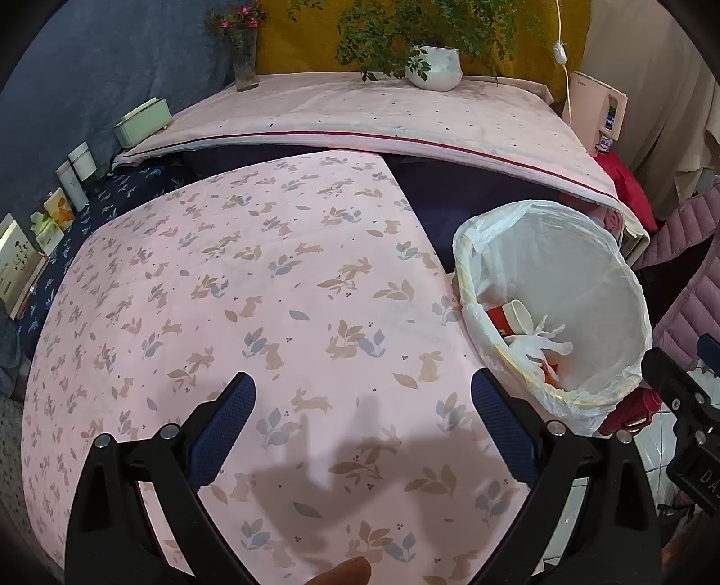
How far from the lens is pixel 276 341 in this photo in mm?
217

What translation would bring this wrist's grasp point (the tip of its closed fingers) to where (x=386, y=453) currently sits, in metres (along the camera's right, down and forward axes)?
(0.017, 0.072, 0.032)

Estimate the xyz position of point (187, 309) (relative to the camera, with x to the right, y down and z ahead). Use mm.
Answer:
(-176, 17, 242)

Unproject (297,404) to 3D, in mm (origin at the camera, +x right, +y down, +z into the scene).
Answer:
(-46, 81, 186)

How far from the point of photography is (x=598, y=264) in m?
0.262

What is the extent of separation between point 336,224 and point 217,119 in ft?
1.868

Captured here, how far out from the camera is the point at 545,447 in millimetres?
60

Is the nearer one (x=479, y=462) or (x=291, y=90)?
(x=479, y=462)

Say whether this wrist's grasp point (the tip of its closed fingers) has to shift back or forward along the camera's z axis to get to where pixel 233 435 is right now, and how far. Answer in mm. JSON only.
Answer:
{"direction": "back", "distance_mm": 45}

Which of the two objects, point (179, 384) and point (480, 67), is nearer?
point (179, 384)

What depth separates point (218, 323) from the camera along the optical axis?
23.1 centimetres

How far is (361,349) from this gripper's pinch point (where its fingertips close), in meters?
0.079

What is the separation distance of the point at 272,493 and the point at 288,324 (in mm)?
138

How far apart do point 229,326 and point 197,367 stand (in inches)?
1.88

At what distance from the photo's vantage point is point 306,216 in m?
0.315

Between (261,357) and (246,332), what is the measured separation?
0.097ft

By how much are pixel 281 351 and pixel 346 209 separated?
183mm

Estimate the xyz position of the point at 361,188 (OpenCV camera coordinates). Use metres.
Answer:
(0.001, -0.134, 0.341)

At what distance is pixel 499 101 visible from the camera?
56.9cm

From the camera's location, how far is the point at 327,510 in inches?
5.48

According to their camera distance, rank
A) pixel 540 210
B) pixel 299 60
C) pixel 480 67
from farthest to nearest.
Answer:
1. pixel 299 60
2. pixel 480 67
3. pixel 540 210

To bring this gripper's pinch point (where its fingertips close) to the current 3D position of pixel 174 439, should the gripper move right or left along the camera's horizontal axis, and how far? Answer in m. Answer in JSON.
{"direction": "left", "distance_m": 0.055}

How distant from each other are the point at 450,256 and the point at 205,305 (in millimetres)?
655

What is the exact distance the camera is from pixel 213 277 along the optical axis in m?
0.265

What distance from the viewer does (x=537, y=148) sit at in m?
0.365

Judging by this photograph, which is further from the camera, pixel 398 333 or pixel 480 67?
pixel 480 67

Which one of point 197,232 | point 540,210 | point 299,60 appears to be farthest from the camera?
point 299,60
